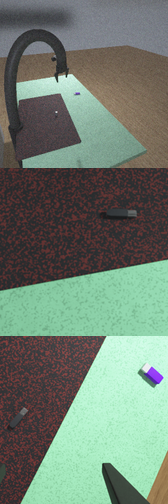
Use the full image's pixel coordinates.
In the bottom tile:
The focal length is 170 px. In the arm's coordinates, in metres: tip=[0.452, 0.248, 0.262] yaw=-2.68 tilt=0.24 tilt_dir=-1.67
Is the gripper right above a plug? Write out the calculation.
Plug: pixel (18, 418)
Going straight down, the gripper lands at: (47, 422)
Gap right in the picture ≈ -0.064 m
Gap up in the picture ≈ 0.013 m
Picture right, in the arm's axes = (cos(yaw), sin(yaw)) = (cos(-2.68), sin(-2.68)) = (-0.895, -0.445)
Picture up, in the arm's axes = (-sin(yaw), cos(yaw)) = (0.445, -0.895)
Move = gap right × picture right + gap up × picture up = -0.064 × (-0.895, -0.445) + 0.013 × (0.445, -0.895) = (0.063, 0.017) m
Goal = tip + move = (0.452, 0.248) + (0.063, 0.017) = (0.515, 0.265) m
Length of the move = √(0.063² + 0.017²) = 0.065 m
Lined up (within 0.02 m)? 0.065 ≥ 0.02, so no
